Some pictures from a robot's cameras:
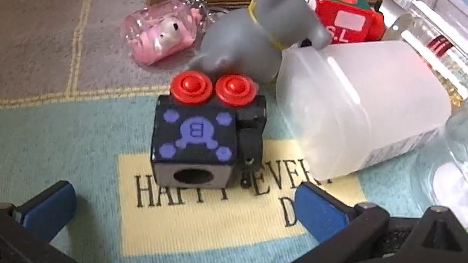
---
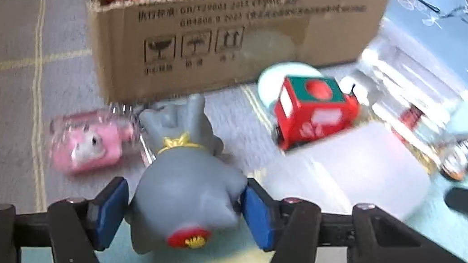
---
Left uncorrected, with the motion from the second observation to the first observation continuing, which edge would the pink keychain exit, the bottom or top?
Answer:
top
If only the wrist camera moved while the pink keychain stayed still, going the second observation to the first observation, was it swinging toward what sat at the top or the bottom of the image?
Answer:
the bottom
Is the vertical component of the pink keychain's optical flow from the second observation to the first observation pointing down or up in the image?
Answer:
up
